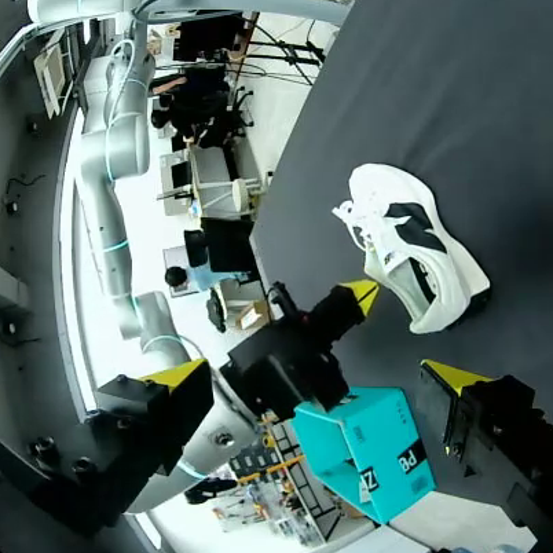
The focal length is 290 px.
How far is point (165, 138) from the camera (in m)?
3.823
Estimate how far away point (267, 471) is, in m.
2.252
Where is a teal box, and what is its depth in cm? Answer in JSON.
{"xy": [362, 447], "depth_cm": 45.8}
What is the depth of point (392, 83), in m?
0.398
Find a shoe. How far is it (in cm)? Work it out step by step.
Location: (389, 215)
Opposite edges: (365, 271), (440, 222)
Size in the image = sqrt((440 - 365)^2 + (271 - 222)^2) = 90 px
Real size ≈ 12.6 cm
Depth = focal length * real size / size in the image = 290 * 12.6 / 90 = 40.6 cm
